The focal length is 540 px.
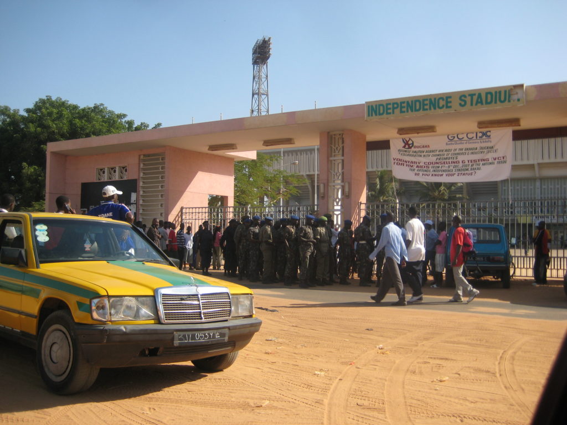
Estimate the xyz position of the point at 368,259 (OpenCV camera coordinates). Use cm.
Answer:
(224, 125, 1434)

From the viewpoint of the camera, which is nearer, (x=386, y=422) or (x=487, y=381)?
(x=386, y=422)

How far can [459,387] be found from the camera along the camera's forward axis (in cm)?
521

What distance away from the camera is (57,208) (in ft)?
26.6

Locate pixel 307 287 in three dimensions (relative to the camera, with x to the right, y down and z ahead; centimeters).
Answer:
(63, 197, 1430)

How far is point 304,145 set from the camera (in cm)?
2003

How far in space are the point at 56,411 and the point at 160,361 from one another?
0.90m

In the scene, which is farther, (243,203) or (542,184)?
(542,184)

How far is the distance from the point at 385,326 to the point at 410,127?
8.92 metres

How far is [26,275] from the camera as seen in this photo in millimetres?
5363

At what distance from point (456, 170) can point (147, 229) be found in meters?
9.51

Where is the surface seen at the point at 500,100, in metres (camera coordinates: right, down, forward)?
(5.19, -2.68, 13.01)

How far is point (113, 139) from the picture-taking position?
20.0 metres

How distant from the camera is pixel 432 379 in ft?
18.0

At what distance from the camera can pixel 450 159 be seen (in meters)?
15.6

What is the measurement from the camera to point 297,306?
10680mm

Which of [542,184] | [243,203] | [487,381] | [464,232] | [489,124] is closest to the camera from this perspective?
[487,381]

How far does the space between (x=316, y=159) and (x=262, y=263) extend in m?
23.0

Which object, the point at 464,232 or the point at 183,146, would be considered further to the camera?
the point at 183,146

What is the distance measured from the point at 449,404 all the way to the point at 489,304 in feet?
22.6

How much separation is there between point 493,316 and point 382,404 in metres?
5.30

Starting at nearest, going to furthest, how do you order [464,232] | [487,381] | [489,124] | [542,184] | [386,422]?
[386,422] → [487,381] → [464,232] → [489,124] → [542,184]

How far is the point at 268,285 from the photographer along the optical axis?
14648 mm
